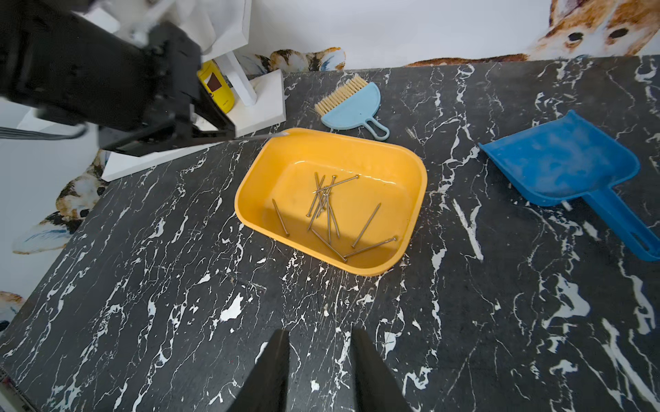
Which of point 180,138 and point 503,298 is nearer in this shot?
point 180,138

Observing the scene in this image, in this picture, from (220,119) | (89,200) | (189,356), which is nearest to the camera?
(220,119)

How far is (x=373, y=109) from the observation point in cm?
42.5

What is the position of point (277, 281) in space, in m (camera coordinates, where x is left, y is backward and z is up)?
(0.062, -0.338, -0.099)

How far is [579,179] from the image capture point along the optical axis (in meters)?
0.283

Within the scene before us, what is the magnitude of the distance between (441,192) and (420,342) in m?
0.186

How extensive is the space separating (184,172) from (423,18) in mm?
547

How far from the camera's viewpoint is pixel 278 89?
516 mm

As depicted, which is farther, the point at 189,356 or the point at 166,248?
the point at 166,248

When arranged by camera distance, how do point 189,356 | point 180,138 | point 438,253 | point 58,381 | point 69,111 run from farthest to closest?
point 58,381
point 189,356
point 438,253
point 180,138
point 69,111

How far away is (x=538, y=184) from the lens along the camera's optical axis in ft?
0.959

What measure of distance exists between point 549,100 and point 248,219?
476 mm

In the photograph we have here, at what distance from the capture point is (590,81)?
0.339 metres

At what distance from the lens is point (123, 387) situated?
331 millimetres

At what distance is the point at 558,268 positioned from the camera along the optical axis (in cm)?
25.4

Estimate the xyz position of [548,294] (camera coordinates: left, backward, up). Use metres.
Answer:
(-0.245, -0.247, -0.085)

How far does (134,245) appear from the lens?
450 millimetres

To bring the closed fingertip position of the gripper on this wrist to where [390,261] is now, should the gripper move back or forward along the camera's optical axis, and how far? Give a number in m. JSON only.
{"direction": "forward", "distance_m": 0.146}

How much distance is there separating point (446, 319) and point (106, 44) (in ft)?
1.257

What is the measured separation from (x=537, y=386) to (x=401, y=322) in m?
0.127

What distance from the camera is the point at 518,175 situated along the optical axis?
304 mm

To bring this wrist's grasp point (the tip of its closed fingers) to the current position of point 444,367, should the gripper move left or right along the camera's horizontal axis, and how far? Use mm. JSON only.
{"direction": "right", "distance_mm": 131}

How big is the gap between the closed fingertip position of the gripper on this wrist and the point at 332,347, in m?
0.215

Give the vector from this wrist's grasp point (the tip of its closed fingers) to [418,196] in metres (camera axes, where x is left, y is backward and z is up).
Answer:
(-0.112, -0.168, 0.063)

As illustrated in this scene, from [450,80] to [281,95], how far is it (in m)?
0.330

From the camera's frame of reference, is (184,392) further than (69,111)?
Yes

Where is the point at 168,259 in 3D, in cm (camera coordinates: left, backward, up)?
(26.7, -41.0, -8.5)
